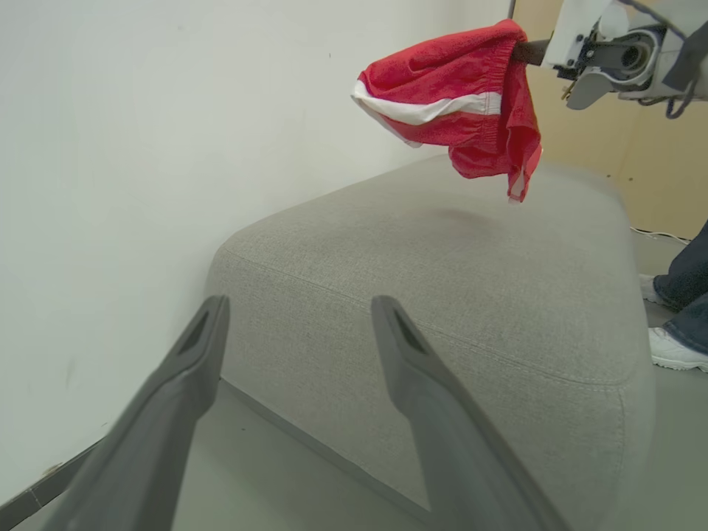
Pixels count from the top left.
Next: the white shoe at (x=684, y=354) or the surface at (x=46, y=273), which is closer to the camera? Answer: the surface at (x=46, y=273)
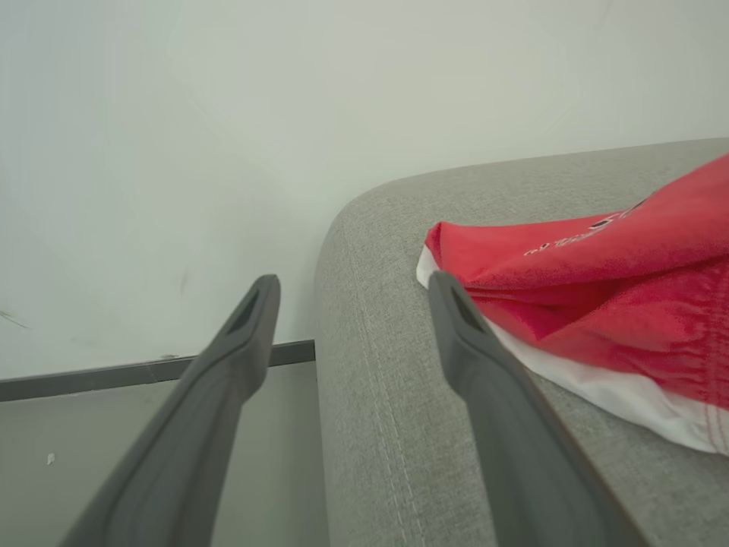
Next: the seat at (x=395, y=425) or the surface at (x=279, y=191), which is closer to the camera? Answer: the seat at (x=395, y=425)
